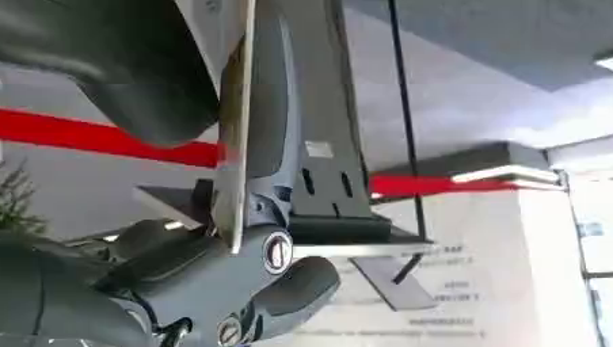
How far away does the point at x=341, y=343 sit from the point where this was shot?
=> 574.9 cm.
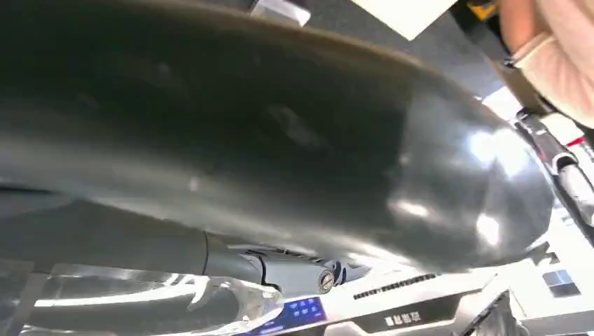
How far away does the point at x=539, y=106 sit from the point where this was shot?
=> 157.6 cm.
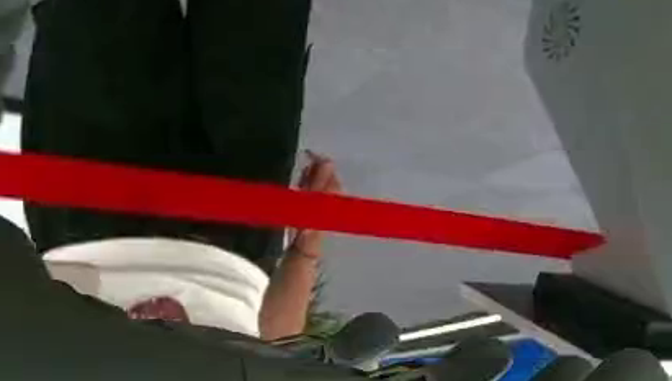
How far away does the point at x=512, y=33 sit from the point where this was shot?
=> 211.9 cm.
